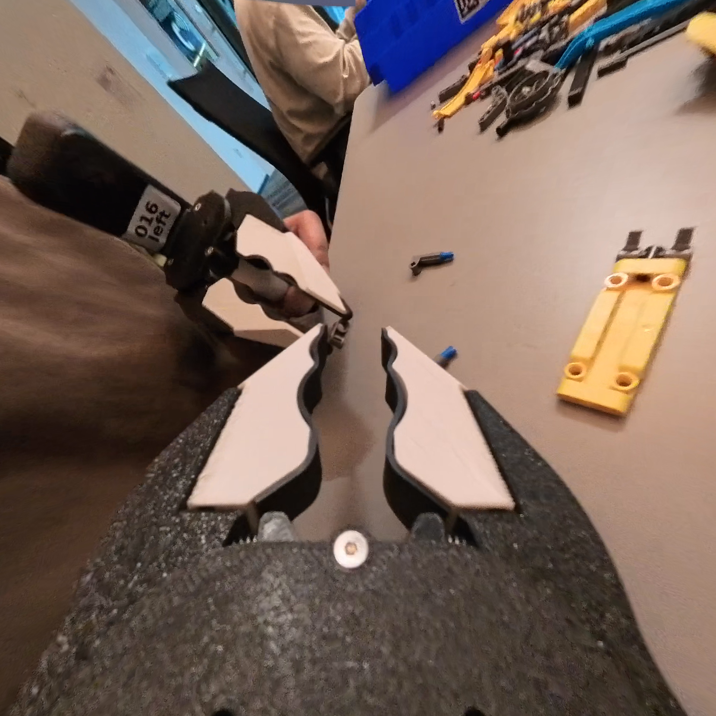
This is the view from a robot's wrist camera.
**Question:** Give me the depth of the spot at pixel [552, 139]. Tell me briefly.
**Answer:** Estimated at 21.6cm.

**Question:** Give me the depth of the spot at pixel [81, 359]. Tell me briefly.
**Answer:** Estimated at 18.9cm.

**Question:** Give me the depth of the spot at pixel [289, 661]. Tell me briefly.
**Answer:** Estimated at 4.0cm.

**Question:** Give me the depth of the spot at pixel [162, 55]. Tell me briefly.
**Answer:** Estimated at 327.0cm.

